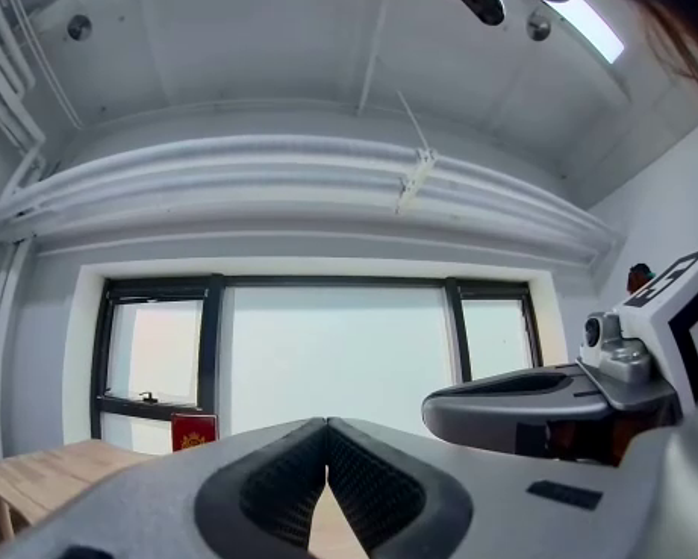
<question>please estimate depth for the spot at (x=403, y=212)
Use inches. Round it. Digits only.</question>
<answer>51</answer>
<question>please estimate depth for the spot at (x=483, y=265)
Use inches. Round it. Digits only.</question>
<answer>59</answer>
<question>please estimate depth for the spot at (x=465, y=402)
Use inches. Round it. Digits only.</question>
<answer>4</answer>
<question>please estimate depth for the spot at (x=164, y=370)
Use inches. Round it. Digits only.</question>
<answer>44</answer>
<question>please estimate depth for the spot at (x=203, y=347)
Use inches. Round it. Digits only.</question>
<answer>46</answer>
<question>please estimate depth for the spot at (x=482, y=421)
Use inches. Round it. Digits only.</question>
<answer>4</answer>
